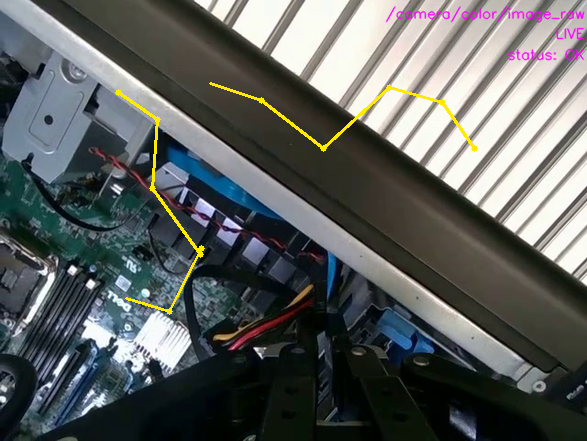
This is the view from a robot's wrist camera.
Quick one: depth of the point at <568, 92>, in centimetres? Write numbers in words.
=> twenty-eight centimetres
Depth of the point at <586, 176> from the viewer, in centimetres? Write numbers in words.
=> twenty-nine centimetres
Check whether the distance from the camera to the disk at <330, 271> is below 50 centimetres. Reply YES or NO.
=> YES
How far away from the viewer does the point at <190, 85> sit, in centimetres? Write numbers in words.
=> fourteen centimetres
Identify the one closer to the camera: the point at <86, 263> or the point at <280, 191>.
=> the point at <280, 191>
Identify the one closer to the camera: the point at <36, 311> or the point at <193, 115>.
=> the point at <193, 115>
